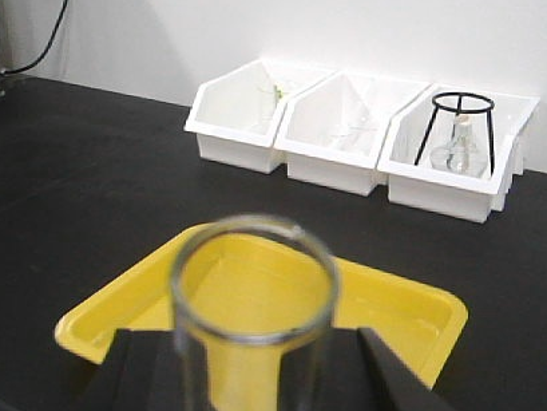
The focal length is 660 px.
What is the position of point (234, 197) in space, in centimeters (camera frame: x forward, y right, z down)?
(94.9, -5.6, -1.2)

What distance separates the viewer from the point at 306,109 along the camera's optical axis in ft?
3.319

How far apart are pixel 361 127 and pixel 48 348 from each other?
672 mm

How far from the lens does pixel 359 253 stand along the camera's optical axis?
81.2cm

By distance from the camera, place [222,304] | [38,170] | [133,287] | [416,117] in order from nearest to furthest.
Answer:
[222,304], [133,287], [416,117], [38,170]

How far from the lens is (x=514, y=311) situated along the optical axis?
28.13 inches

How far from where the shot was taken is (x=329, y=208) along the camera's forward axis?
3.028ft

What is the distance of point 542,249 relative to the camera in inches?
32.64

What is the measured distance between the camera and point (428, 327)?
67.9 centimetres

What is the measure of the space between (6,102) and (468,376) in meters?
1.071

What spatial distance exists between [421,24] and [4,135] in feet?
2.402

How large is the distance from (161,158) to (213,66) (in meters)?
0.267

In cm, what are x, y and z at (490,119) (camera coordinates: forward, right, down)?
(91.4, 29.2, -11.6)

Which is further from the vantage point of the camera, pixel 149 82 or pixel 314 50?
pixel 149 82

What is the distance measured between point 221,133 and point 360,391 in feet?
3.010

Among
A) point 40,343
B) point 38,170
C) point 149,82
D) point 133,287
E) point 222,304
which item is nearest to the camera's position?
point 222,304

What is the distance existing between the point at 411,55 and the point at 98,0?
2.117 feet

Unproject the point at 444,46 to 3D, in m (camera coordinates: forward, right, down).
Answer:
(1.033, 0.262, -0.245)

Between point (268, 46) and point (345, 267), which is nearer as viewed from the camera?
point (345, 267)

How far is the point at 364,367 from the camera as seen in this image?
111mm

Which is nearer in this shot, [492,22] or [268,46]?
[492,22]

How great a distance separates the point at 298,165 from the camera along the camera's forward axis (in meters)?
0.982

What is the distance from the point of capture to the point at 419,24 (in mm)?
1038
